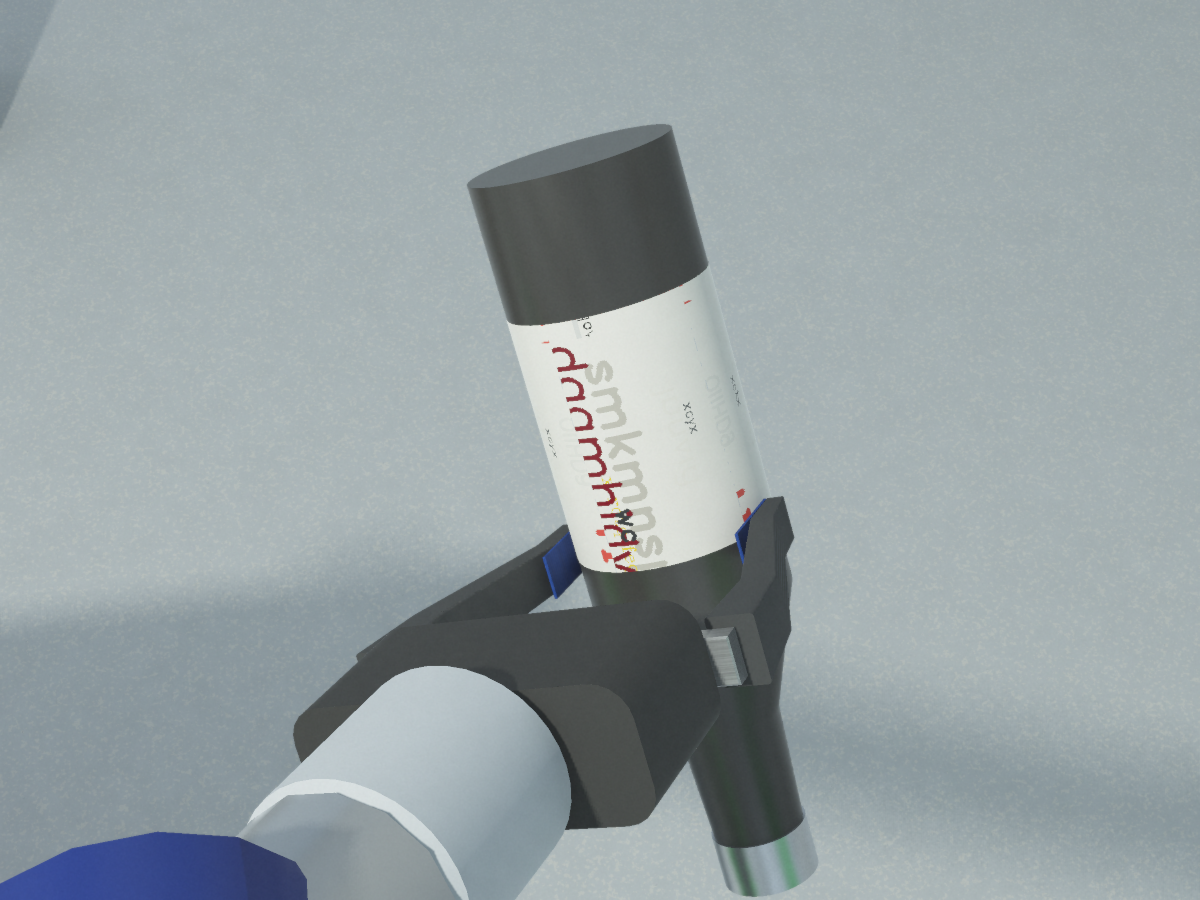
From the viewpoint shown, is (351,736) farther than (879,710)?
No

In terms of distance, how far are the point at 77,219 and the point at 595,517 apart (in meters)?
2.010

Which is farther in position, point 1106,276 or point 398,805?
point 1106,276

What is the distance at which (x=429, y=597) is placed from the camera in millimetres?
2054

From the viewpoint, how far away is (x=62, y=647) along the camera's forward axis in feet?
6.553

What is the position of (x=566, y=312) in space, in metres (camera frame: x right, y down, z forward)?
(-0.009, -0.038, 0.548)

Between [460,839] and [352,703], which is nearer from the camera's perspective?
[460,839]

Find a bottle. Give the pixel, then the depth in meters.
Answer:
[647, 434], 0.555 meters

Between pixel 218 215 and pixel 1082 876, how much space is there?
4.251 ft

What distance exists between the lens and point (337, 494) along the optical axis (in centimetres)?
214.9

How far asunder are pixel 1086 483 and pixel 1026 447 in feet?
0.258

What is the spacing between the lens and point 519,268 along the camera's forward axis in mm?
551

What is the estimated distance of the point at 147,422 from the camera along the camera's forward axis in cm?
221.6

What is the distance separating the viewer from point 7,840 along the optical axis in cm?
184.2

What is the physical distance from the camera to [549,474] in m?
2.178

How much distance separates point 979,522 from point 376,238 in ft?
2.665

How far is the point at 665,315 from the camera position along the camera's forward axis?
1.805 feet

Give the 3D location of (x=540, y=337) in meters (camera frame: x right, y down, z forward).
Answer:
(-0.016, -0.031, 0.556)
